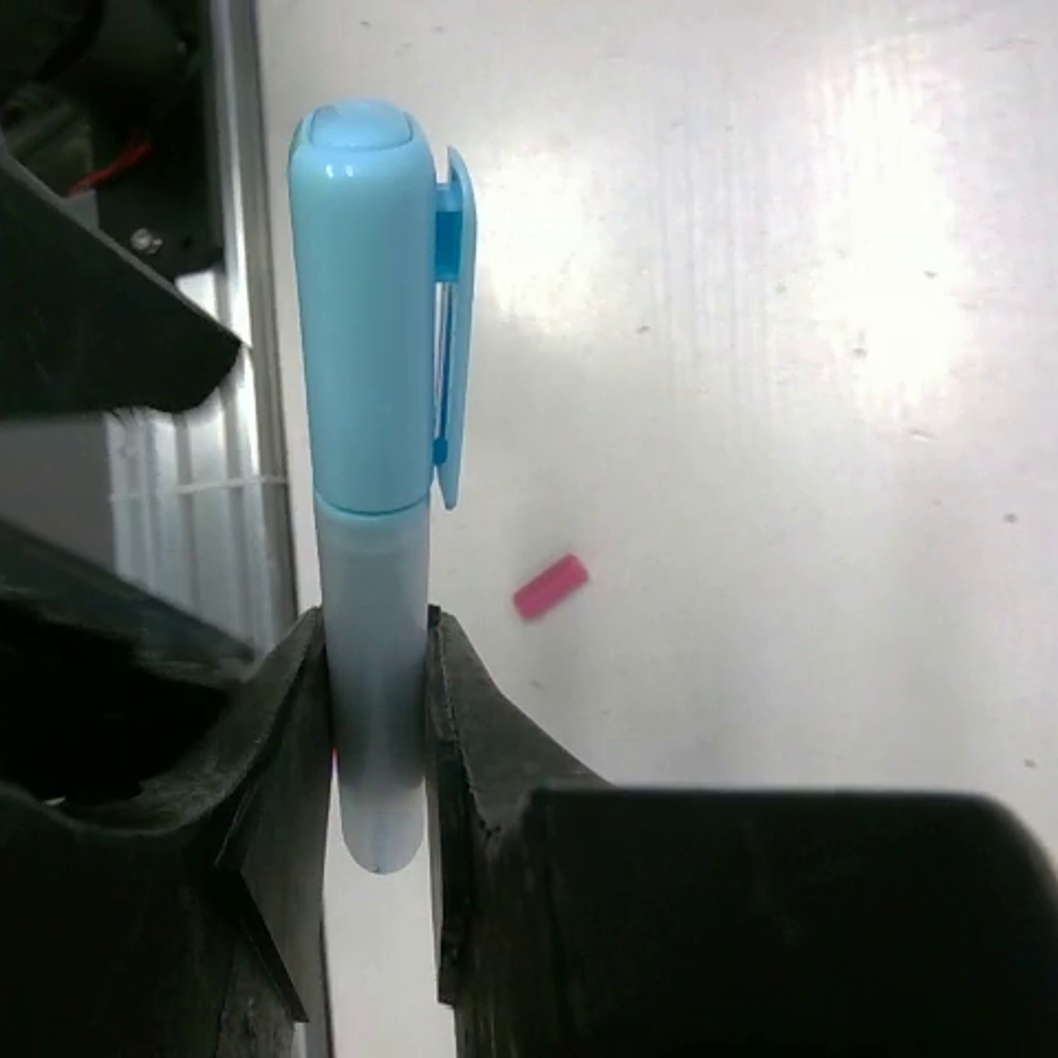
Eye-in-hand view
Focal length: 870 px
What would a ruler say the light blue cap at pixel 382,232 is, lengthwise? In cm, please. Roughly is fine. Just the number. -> 4
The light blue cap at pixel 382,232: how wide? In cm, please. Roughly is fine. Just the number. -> 2
